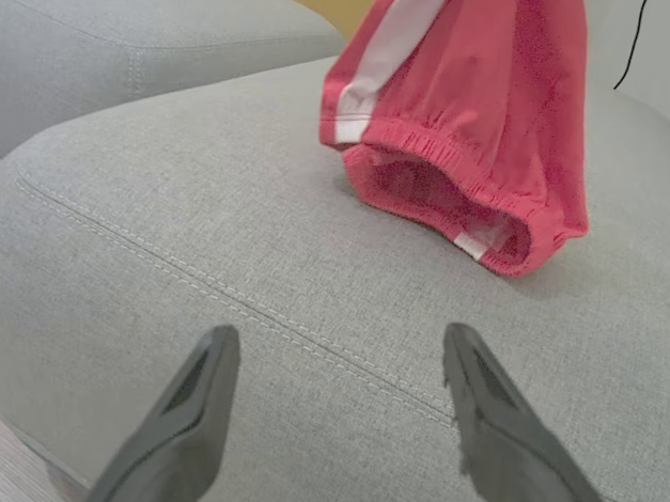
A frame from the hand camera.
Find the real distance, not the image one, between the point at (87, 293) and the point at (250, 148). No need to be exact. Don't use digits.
sixteen centimetres
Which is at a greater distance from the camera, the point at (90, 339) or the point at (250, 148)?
the point at (250, 148)
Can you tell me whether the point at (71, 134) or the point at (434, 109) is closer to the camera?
the point at (434, 109)
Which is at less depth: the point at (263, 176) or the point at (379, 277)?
the point at (379, 277)
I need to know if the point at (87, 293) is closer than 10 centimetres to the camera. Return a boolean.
false
